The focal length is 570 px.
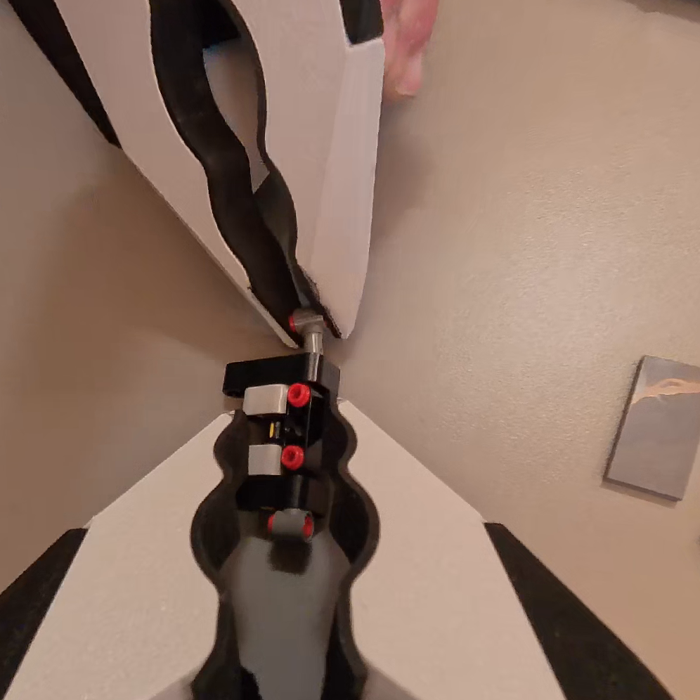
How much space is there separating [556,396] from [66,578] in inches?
4.74

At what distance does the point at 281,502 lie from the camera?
0.131 metres

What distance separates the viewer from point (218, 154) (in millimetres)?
141

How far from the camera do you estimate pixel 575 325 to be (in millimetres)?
156

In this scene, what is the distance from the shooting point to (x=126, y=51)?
133 millimetres

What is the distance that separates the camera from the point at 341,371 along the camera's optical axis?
15.9 cm

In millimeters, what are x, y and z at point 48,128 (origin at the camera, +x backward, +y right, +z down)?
(-217, -112, -76)

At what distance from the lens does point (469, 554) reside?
8.6 centimetres

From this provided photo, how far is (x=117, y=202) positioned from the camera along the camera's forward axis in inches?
7.76

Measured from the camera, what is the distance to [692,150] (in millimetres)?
173

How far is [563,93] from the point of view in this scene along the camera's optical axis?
187 millimetres

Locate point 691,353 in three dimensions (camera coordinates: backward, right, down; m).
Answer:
(-0.149, 0.080, 0.004)

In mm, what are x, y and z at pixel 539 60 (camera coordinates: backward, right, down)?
(-194, 52, -78)
